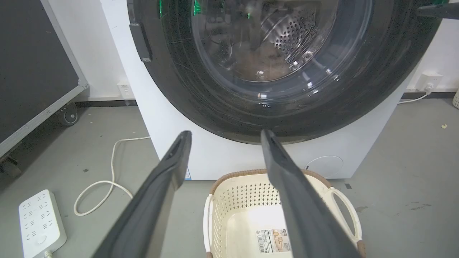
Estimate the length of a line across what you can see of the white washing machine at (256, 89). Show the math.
Real size ≈ 60.3 cm
Edges: (132, 89), (404, 89)
Apparent size = 404 - 132 = 272 px
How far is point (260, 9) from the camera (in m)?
0.330
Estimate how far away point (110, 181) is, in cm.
63.2
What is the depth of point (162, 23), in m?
0.291
